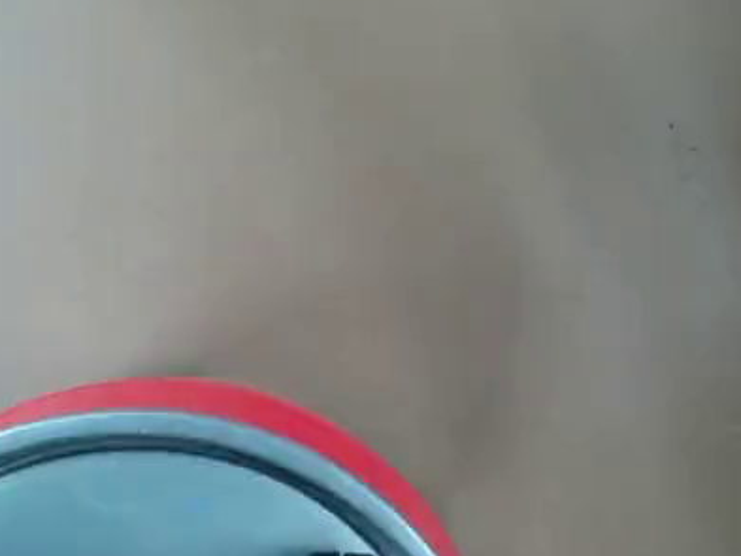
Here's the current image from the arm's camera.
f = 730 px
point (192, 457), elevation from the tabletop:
0.215 m
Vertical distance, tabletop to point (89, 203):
0.000 m
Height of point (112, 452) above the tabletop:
0.215 m
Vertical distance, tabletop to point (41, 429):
0.218 m
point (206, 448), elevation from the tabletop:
0.216 m
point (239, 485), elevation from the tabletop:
0.215 m
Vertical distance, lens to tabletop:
0.369 m
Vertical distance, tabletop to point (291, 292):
0.000 m
